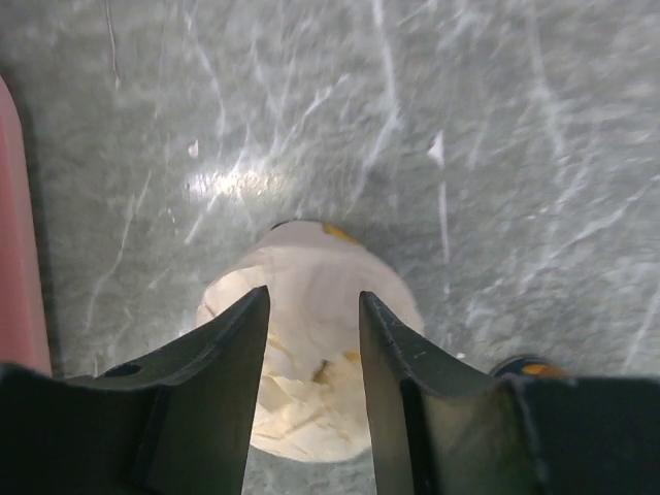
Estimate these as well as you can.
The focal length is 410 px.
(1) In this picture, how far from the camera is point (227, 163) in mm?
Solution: 291mm.
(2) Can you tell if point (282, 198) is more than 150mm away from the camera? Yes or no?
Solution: Yes.
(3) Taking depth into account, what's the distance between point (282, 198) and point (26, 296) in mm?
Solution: 188mm.
